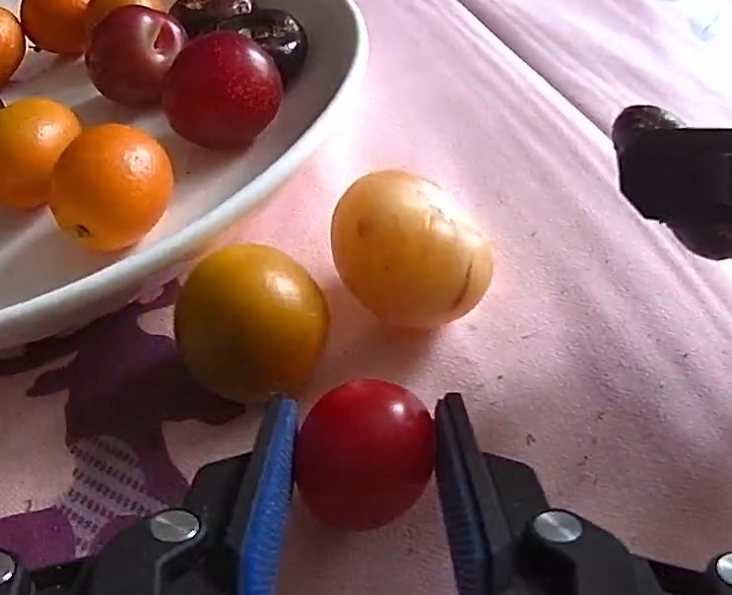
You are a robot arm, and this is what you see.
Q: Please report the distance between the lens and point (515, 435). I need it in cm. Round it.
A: 14 cm
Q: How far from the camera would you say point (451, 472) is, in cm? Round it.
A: 10 cm
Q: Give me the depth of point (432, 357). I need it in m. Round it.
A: 0.16 m
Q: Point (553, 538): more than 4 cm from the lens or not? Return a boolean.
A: true
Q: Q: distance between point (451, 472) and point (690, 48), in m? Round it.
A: 0.26 m
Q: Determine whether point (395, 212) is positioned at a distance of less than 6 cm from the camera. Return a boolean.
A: false
